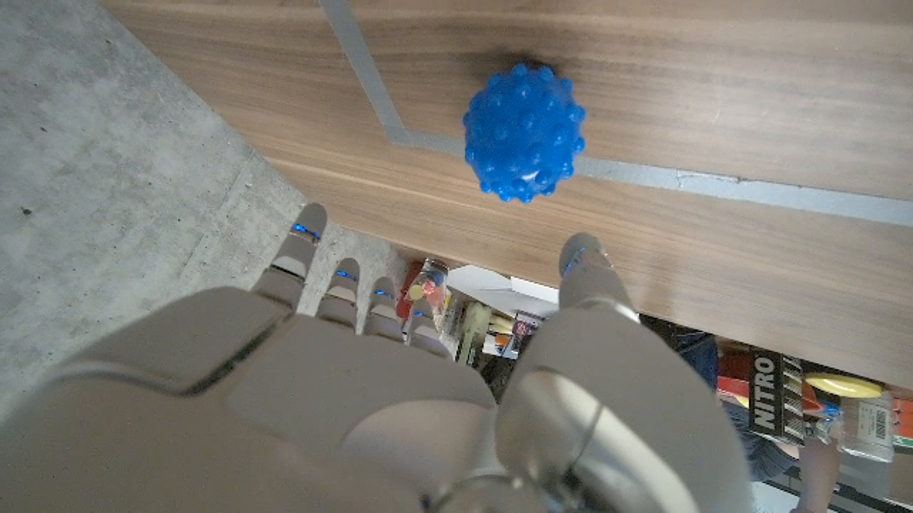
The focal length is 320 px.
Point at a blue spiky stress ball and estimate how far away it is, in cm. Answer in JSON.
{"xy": [524, 116], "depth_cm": 13.8}
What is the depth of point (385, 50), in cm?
18.5
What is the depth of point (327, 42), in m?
0.195
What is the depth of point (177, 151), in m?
0.317
